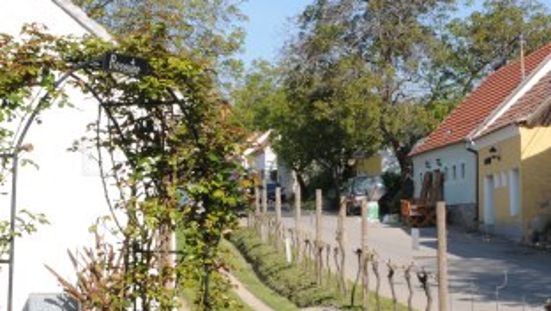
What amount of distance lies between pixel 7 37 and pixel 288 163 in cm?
5298

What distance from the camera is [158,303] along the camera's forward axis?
8556mm

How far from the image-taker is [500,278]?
25.2 meters

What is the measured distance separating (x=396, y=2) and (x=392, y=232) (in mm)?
18254

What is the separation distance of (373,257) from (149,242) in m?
13.8

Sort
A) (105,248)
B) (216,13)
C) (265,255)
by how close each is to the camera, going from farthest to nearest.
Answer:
1. (216,13)
2. (265,255)
3. (105,248)

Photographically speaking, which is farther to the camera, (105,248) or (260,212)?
(260,212)

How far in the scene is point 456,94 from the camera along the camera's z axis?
194 feet

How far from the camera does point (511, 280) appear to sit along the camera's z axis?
24924 mm

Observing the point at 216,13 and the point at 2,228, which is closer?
the point at 2,228

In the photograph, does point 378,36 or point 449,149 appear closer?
point 449,149

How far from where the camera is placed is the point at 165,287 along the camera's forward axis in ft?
27.3

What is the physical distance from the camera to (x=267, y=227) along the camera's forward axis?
36.1m

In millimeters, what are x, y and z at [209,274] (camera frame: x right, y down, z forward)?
(-494, 889, 8188)

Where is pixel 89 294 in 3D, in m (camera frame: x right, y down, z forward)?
(-1.54, 1.14, 8.97)

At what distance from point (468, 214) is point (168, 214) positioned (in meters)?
35.6

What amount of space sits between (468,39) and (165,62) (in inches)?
2087

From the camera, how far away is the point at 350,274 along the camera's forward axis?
87.9ft

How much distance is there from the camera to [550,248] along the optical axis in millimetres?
32856

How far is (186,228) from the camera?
828 centimetres

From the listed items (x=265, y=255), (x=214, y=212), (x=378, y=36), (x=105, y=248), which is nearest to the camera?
(x=214, y=212)

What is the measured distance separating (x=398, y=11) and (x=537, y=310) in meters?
36.6

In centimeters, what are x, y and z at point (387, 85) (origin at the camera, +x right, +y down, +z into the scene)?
(542, -337, 5493)
